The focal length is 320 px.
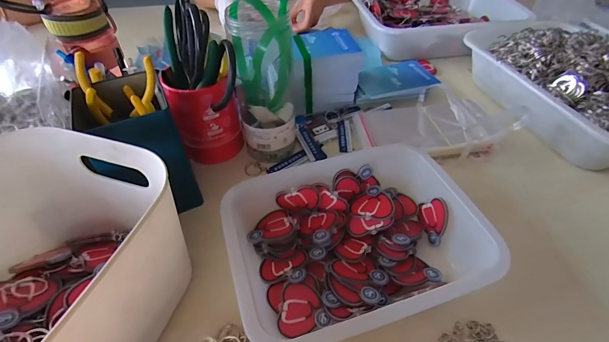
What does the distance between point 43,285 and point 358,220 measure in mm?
308

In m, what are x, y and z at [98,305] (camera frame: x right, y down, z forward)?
(-0.126, 0.082, 0.195)

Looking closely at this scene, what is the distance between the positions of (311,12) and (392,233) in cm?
53.8

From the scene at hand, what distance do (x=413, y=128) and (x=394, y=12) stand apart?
31.0cm

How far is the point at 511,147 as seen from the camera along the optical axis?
1.550ft

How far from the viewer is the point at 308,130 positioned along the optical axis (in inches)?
19.73

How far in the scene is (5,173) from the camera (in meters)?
0.280

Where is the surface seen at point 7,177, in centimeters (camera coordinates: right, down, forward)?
(-26.5, 0.5, 28.4)

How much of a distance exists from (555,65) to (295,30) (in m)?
0.476

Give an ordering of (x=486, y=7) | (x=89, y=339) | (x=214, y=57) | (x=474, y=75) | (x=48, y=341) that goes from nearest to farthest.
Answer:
(x=48, y=341) → (x=89, y=339) → (x=214, y=57) → (x=474, y=75) → (x=486, y=7)

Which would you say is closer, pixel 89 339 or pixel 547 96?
pixel 89 339

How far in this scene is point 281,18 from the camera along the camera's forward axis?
33.3 centimetres

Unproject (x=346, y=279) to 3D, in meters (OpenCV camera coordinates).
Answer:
(0.041, 0.107, 0.313)

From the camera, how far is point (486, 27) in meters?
0.603

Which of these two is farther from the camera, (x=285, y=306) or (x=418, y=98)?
(x=418, y=98)

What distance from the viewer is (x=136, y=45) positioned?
67.4 centimetres

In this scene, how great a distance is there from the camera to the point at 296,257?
337 millimetres

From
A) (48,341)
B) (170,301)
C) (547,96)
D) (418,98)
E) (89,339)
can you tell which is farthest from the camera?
(418,98)

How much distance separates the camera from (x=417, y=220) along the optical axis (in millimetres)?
385

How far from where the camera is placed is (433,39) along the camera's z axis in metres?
0.618

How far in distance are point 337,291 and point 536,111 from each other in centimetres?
40.9

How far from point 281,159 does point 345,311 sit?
0.766 ft
